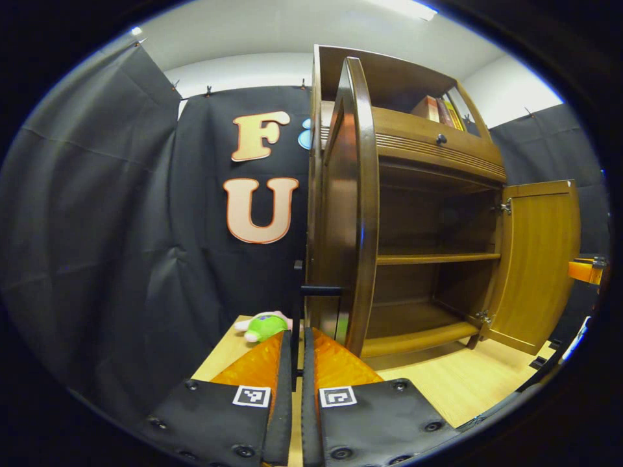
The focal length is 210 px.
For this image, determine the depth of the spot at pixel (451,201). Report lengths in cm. Seen from the camera, the spot at pixel (451,201) lies at a depth of 67.3cm.
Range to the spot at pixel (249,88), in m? The spot at pixel (249,88) lies at roughly 0.894m from the camera.
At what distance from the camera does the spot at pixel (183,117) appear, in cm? In this image, the depth of the spot at pixel (183,117) is roughly 76.8cm.
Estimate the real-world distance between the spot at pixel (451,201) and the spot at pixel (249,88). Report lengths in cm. Measured in 3D, the distance from the spot at pixel (451,201) to the spot at pixel (249,88) is 123.8cm.
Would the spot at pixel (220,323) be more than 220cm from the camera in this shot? No.
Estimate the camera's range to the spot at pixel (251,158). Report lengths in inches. In camera coordinates, the spot at pixel (251,158) has a depth of 33.3in.
